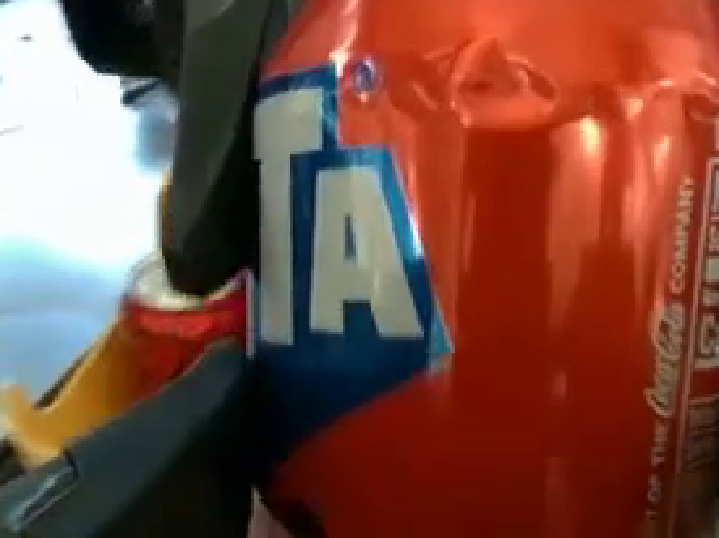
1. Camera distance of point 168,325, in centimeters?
42.6 centimeters.
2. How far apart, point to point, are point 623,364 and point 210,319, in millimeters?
356 millimeters.
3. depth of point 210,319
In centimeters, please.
42.3 centimeters.
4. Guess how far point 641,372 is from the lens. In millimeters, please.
81 millimeters.
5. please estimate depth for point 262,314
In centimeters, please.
9.5 centimeters.
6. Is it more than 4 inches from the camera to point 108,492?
No.
